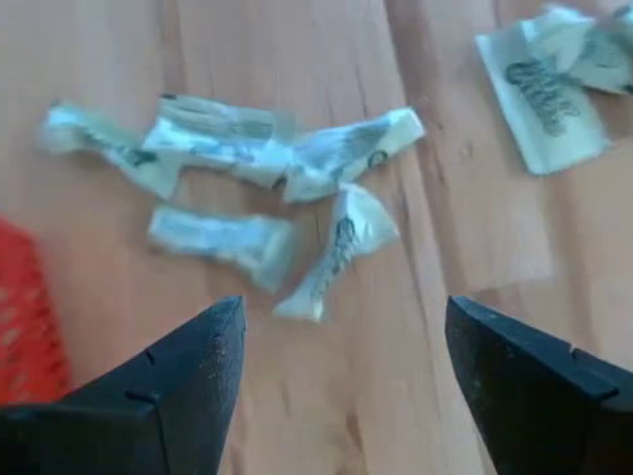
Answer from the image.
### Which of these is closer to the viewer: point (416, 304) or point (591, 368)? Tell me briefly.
Comparing how far point (416, 304) and point (591, 368) are from the camera, the nearer is point (591, 368).

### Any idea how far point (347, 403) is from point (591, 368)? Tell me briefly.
The Euclidean distance from point (347, 403) to point (591, 368) measures 115 millimeters.

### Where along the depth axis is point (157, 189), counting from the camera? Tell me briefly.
Point (157, 189) lies at roughly 178 millimeters from the camera.

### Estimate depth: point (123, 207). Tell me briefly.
Seen from the camera, point (123, 207) lies at a depth of 179 millimeters.

